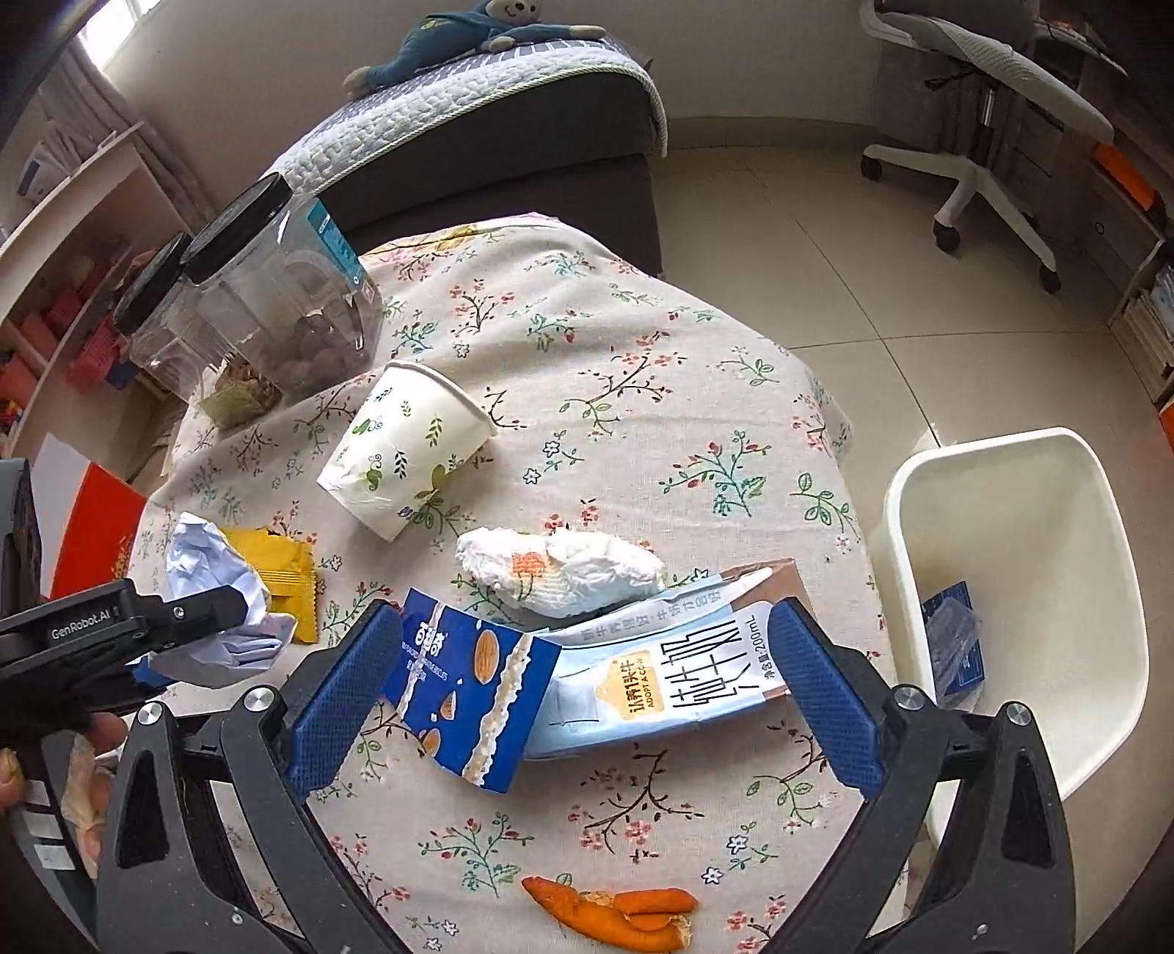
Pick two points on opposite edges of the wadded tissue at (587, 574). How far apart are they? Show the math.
Actual size ~ 8.4 cm
Edges: (463, 573), (664, 575)
Apparent size = sqrt((664 - 463)**2 + (575 - 573)**2) = 201 px
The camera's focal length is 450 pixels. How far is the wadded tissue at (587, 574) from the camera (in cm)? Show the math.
Depth = focal length * actual size / apparent size = 450 * 8.4 / 201 = 18.8 cm
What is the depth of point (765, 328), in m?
0.58
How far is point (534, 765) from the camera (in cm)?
16.7
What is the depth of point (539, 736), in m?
0.14
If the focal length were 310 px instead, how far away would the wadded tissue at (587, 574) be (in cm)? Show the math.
Depth = focal length * actual size / apparent size = 310 * 8.4 / 201 = 13.0 cm
